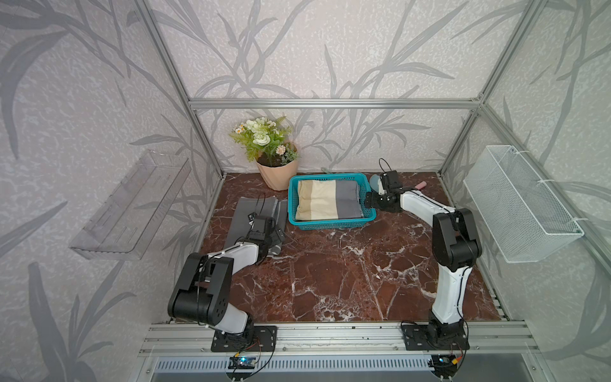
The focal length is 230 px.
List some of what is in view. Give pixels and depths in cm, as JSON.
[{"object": "aluminium front rail", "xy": [159, 340], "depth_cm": 76.1}]
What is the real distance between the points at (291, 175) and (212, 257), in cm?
63.6
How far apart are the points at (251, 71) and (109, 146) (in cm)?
51.8
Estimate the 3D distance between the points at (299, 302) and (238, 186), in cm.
63.8
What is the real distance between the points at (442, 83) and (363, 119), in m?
0.334
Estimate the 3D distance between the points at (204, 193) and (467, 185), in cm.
115.1
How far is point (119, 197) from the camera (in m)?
0.666
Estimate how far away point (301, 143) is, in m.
1.145
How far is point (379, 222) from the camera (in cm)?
104.5
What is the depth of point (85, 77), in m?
0.565
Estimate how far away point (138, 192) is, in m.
0.732
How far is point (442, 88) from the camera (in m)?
0.943
